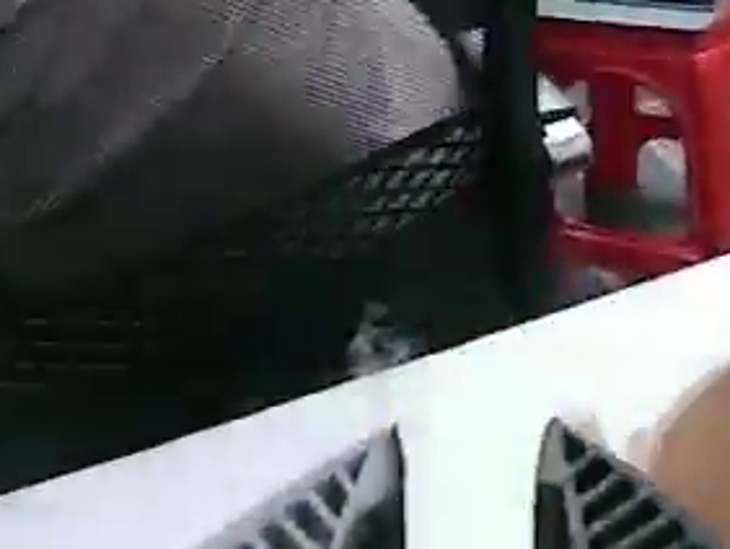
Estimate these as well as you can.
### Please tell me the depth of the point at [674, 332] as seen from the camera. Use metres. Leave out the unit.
0.452

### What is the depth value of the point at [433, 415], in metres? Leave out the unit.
0.450

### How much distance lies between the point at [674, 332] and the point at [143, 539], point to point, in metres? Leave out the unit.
0.214

